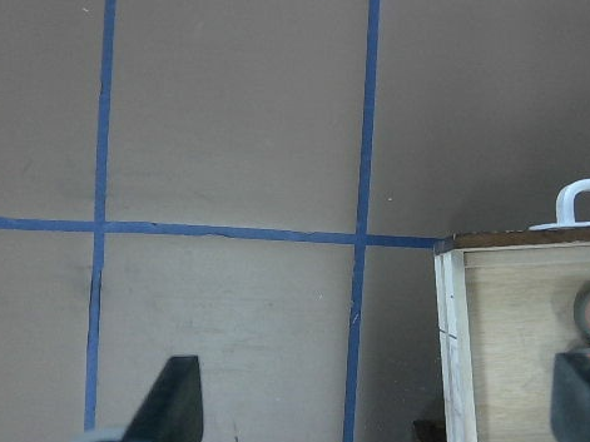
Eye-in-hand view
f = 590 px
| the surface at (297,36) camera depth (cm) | 53 |
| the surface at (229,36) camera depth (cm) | 53 |
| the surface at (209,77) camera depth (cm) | 54 |
